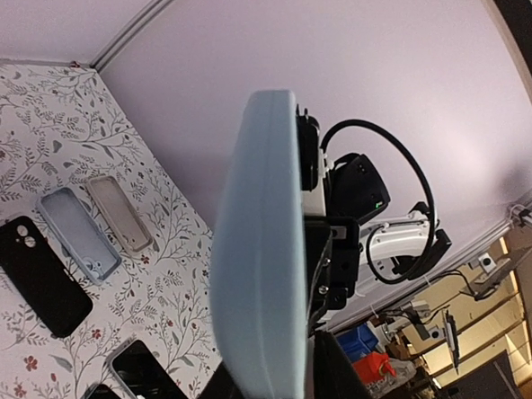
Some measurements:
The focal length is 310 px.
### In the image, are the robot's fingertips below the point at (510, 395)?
No.

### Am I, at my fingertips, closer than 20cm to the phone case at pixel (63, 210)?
No.

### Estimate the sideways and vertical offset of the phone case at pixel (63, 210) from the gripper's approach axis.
32.4cm left and 9.9cm down.

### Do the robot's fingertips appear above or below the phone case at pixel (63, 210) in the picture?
Below.

